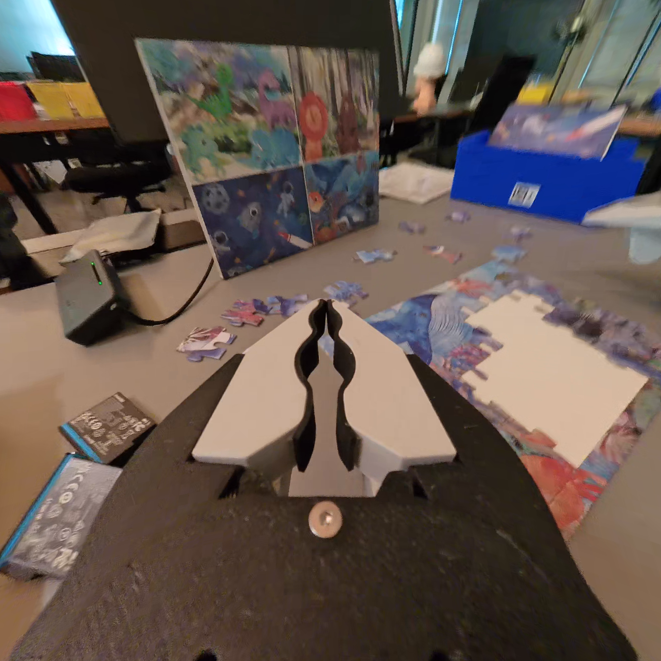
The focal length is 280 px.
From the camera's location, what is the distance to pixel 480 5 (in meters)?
4.538

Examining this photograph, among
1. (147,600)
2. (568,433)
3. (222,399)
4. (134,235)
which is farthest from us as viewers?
(134,235)

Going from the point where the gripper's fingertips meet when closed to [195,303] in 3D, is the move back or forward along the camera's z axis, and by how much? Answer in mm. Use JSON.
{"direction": "forward", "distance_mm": 169}

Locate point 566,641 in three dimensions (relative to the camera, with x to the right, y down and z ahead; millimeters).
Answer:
(32, 43, 38)

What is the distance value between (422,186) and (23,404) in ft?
2.491

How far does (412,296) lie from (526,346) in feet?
0.412

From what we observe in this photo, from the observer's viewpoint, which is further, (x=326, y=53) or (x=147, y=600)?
(x=326, y=53)

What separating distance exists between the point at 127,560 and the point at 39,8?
6.369 metres

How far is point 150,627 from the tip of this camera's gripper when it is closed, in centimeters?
12.9

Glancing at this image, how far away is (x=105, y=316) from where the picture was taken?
263mm

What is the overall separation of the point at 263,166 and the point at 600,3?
736.8cm

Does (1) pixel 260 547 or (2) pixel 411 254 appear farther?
(2) pixel 411 254

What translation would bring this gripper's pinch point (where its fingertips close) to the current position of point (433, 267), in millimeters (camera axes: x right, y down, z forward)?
(145, -74, 235)

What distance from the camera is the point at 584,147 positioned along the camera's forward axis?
1.841ft

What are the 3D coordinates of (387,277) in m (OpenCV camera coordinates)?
(0.076, -0.071, 0.369)

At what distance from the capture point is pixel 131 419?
0.199m

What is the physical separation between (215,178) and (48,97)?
144.4 cm

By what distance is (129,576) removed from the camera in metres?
0.043

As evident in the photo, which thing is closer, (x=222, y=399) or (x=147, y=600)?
(x=147, y=600)

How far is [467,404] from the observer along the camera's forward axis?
0.257 ft

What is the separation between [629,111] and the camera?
1.472m

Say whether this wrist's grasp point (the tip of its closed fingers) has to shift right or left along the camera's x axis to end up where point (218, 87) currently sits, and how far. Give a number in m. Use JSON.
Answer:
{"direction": "left", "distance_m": 0.113}

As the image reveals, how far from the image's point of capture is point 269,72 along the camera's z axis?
30.5 centimetres

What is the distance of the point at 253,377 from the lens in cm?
8.6

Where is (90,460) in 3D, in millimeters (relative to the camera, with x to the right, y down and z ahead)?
(-143, 77, 164)

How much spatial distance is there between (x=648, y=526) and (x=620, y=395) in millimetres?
107

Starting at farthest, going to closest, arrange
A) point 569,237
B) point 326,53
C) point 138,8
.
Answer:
point 569,237, point 326,53, point 138,8
